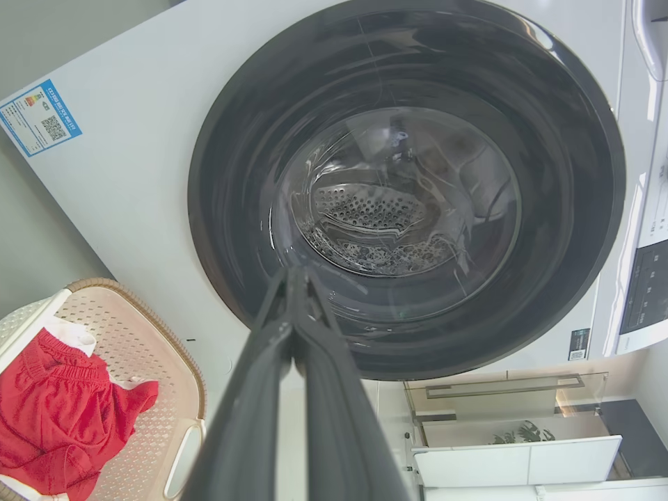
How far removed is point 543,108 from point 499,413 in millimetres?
4140

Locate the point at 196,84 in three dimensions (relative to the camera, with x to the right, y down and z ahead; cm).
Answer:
(-15.1, -18.4, 36.4)

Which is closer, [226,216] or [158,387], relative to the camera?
[226,216]

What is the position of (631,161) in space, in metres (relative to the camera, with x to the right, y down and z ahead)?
(0.325, -0.097, 0.402)

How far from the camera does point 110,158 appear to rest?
1.347 ft

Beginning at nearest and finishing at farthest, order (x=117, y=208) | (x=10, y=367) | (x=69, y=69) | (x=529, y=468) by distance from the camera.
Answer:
(x=10, y=367)
(x=69, y=69)
(x=117, y=208)
(x=529, y=468)

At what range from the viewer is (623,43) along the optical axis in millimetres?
337

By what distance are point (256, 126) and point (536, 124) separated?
0.898ft

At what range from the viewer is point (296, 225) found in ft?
1.530

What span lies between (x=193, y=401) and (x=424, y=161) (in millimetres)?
470

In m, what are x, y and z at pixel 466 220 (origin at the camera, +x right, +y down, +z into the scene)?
(0.162, -0.035, 0.440)

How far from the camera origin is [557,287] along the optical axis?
42.1cm

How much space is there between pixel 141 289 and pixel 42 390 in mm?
204

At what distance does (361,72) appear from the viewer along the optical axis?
1.109 ft

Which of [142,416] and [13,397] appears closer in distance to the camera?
[13,397]

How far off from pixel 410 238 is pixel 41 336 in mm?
499

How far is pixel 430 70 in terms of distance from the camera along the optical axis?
333mm

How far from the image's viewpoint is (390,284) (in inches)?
20.41

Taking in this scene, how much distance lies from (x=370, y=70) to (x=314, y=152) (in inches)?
4.26

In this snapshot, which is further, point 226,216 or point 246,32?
point 226,216

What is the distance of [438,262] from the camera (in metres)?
0.485

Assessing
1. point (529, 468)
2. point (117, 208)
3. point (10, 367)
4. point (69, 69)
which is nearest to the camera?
point (10, 367)

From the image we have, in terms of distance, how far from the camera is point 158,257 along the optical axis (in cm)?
48.2
